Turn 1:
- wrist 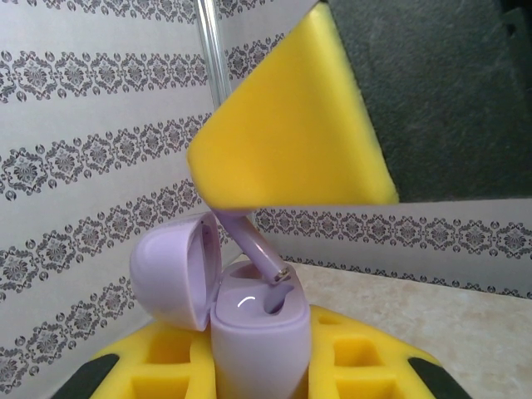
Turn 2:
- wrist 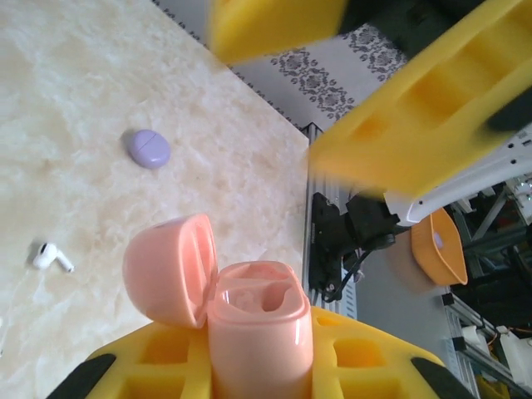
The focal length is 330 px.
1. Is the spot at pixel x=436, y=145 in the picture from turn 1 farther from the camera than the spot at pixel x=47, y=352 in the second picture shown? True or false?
false
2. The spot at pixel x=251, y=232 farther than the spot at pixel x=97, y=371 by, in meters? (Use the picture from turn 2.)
0.408
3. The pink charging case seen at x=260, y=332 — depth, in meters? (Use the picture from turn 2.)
0.055
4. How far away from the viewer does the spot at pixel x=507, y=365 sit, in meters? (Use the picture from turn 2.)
0.907
